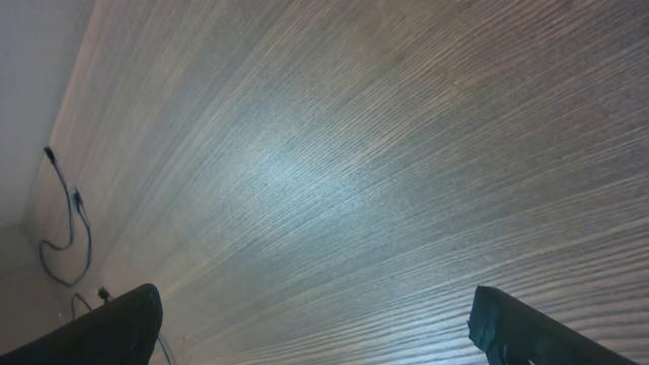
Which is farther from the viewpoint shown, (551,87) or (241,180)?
(241,180)

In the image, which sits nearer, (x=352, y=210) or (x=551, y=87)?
(x=551, y=87)

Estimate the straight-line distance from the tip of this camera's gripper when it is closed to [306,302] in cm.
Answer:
28.4

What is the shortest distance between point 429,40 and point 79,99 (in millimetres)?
544

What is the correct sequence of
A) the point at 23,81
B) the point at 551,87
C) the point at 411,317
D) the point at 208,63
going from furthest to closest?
the point at 23,81
the point at 208,63
the point at 411,317
the point at 551,87

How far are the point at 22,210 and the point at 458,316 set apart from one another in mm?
976

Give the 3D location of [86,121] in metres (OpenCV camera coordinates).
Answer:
(-0.378, -0.097, 0.524)

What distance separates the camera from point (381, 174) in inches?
10.91

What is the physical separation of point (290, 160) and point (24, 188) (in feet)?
2.408

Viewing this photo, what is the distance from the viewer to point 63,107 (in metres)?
0.555

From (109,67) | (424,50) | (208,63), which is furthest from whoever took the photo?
(109,67)

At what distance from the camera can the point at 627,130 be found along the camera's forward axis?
189mm

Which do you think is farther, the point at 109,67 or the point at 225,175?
the point at 109,67

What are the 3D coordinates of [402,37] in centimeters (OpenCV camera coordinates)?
(6.0, -10.7, 24.2)

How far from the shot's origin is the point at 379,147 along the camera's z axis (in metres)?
0.272

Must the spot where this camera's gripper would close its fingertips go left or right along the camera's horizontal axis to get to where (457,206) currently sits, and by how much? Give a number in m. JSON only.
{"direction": "right", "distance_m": 0.104}

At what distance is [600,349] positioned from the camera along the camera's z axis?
6.1cm

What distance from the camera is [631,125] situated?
0.188 m

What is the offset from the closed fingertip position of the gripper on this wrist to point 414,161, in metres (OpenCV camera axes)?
(0.074, -0.050, 0.165)

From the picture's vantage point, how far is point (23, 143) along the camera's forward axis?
603mm

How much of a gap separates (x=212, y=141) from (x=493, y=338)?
349mm

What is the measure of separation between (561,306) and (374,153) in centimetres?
17.4

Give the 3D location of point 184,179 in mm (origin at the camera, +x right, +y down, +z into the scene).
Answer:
(-177, -2, 423)

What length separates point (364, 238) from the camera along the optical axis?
301 mm

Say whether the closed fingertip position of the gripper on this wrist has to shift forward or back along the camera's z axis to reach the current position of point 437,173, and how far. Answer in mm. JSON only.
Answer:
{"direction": "forward", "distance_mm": 158}

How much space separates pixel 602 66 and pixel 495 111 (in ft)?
0.193

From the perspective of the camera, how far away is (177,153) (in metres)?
0.418
